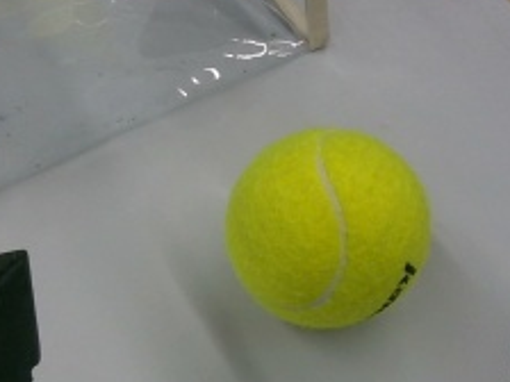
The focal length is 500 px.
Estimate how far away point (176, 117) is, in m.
0.228
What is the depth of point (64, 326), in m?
0.186
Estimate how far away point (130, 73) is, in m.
0.239
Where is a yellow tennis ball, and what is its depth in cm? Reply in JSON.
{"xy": [326, 223], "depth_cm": 13.7}
